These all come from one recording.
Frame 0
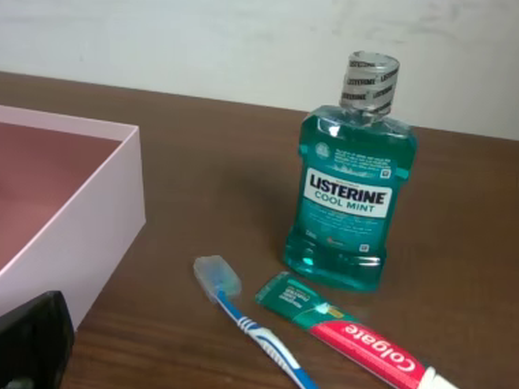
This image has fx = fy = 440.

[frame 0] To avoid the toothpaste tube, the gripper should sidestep left.
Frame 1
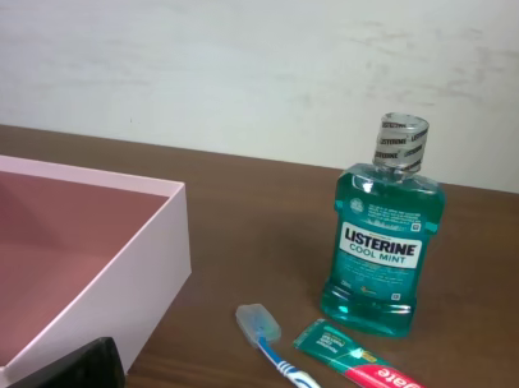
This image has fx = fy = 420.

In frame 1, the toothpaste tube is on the right.
